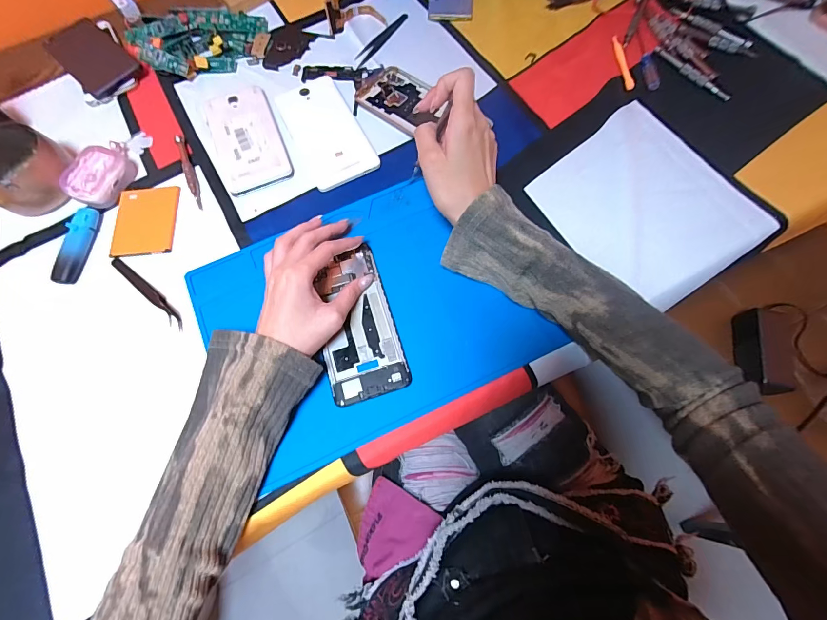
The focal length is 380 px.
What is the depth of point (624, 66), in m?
0.446
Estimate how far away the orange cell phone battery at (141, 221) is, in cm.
40.2
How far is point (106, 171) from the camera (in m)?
0.402
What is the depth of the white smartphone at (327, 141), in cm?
43.1
